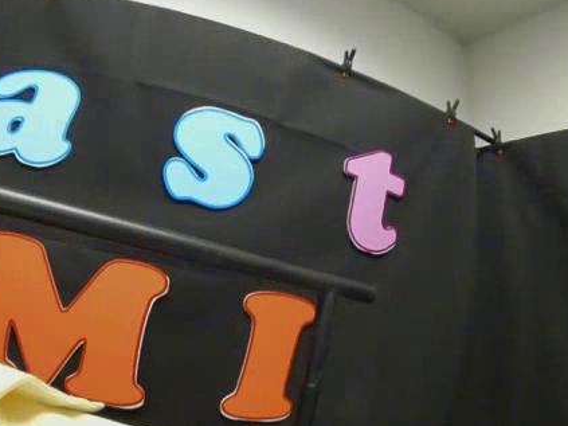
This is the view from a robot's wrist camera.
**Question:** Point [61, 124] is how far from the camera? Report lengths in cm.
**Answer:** Somewhere near 78.1 cm.

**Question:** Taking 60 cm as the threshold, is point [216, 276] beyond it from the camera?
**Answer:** Yes

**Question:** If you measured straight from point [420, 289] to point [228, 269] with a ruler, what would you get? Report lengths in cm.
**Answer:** Approximately 80.8 cm.

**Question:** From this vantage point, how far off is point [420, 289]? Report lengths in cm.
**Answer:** Roughly 102.3 cm.

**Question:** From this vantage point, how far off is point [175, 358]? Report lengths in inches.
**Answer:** 28.9 in, roughly.

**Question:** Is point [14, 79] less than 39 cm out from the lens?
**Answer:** No

